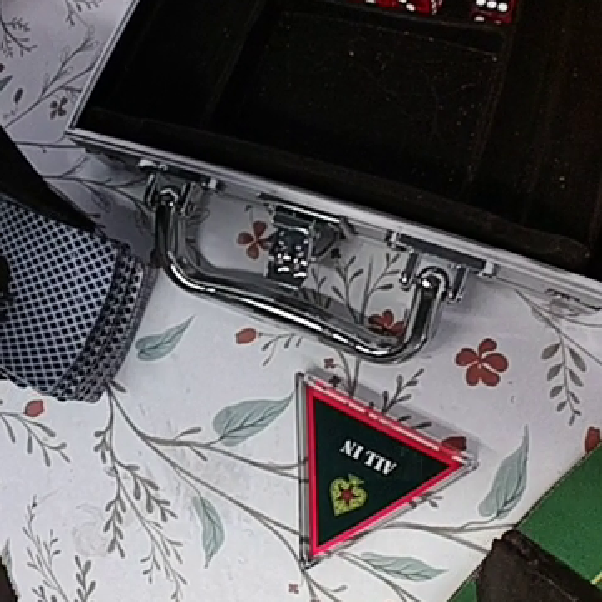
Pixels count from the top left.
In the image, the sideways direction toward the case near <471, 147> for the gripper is right.
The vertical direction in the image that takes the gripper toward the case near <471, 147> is up.
